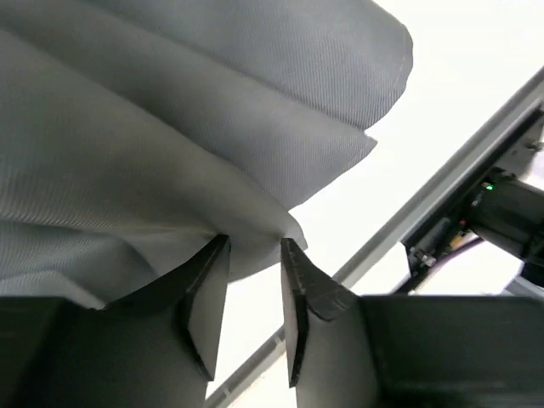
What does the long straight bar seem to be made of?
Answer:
It looks like grey metal.
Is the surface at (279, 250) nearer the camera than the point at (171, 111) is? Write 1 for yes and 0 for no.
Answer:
0
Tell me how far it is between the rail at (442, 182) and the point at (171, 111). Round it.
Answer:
9 inches
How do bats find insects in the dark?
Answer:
Most insect-eating bats use echolocation, making calls and listening for the echoes.
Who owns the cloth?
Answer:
The photo can't tell me that.
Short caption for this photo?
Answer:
Gripper reaching for grey cloth
